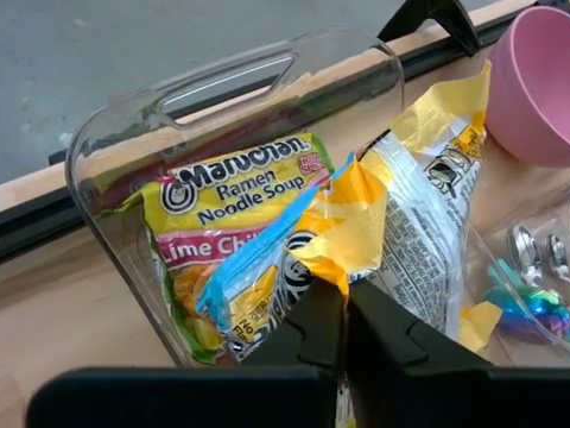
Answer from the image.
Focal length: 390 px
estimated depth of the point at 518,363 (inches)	12
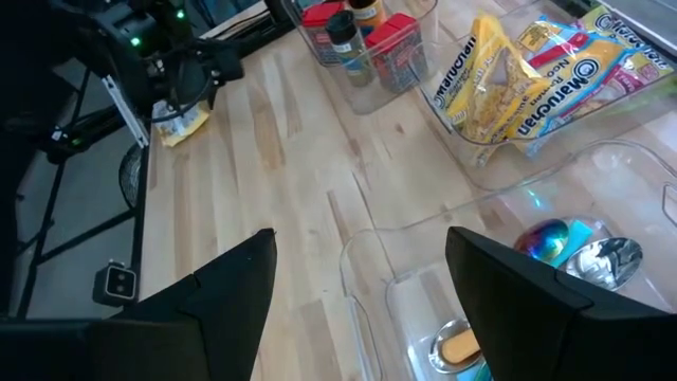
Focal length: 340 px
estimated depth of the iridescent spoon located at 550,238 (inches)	13
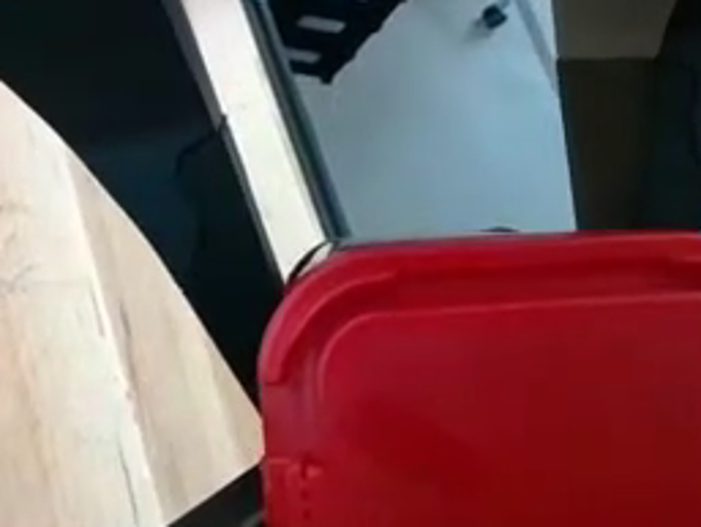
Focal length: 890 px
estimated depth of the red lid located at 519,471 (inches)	3
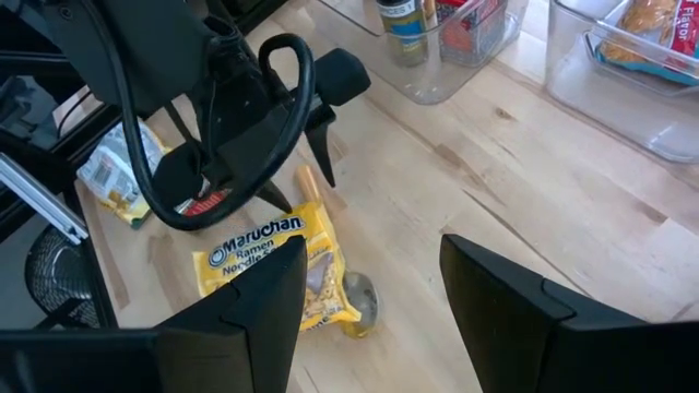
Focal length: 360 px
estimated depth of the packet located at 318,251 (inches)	12
